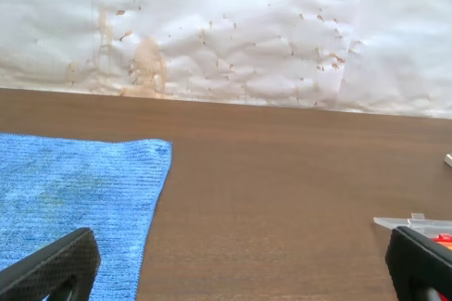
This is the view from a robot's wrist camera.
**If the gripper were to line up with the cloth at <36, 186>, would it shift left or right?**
left

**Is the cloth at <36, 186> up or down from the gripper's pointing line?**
down

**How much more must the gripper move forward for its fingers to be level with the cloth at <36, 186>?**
20 cm

